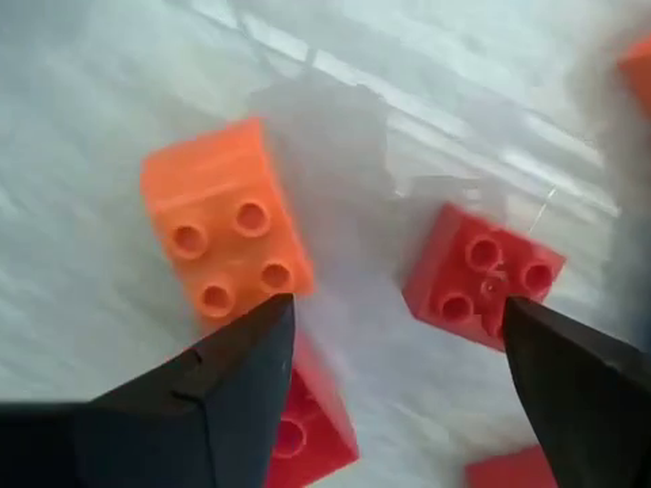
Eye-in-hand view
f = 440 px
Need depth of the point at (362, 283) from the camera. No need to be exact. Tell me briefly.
13 cm.
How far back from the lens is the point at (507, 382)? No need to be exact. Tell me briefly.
Close to 14 cm.
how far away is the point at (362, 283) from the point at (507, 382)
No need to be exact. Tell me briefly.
Just about 6 cm.
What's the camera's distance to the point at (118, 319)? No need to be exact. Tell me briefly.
Somewhere near 14 cm.
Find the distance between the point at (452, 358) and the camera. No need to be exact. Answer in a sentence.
The camera is 14 cm from the point at (452, 358).
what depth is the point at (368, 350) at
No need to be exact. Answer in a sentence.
I'd estimate 14 cm.
